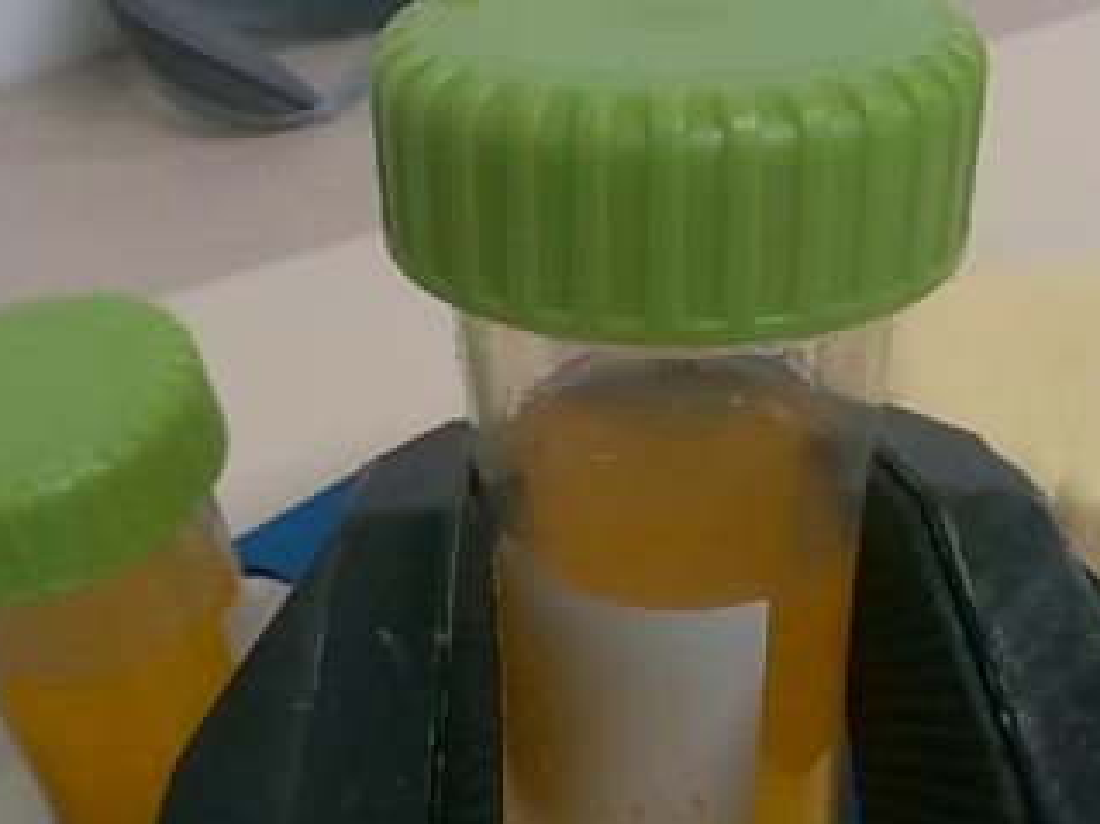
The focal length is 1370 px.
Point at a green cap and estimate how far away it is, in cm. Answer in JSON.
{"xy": [639, 149], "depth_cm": 6.4}
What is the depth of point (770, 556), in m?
0.077
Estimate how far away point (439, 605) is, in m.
0.071
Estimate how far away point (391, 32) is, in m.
0.078
